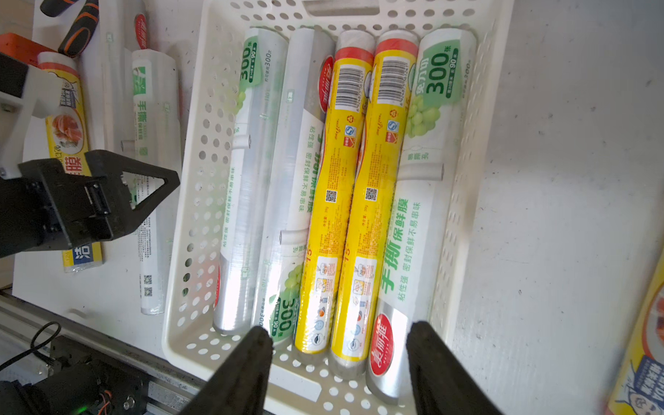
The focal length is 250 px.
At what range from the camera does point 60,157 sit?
376mm

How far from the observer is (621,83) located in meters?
0.21

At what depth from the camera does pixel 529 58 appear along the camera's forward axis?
0.737 feet

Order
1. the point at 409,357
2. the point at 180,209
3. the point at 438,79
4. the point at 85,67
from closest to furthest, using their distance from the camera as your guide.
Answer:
1. the point at 409,357
2. the point at 438,79
3. the point at 180,209
4. the point at 85,67

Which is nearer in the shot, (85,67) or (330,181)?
(330,181)

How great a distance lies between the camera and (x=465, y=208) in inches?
6.76

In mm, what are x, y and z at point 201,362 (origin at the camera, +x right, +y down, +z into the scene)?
(-125, 139, 238)

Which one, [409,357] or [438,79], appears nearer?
[409,357]

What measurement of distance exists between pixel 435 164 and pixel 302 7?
17.6cm

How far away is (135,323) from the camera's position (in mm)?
364

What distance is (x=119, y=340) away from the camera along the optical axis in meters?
0.38

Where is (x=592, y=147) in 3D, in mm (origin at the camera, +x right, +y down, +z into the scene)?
(227, -49, 213)

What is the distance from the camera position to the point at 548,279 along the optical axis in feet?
0.74

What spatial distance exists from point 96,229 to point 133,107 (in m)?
0.19

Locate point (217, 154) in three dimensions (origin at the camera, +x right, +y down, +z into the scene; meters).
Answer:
(-0.124, -0.053, 0.264)

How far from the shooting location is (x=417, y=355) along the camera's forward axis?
87mm

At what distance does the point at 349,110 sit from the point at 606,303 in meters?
0.27

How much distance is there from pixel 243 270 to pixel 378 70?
0.758ft

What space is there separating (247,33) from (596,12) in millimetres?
319

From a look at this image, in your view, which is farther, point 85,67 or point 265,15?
point 85,67

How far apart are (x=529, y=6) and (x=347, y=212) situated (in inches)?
9.65

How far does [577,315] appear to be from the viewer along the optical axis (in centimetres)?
22.0

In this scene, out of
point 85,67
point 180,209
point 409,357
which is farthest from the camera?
point 85,67
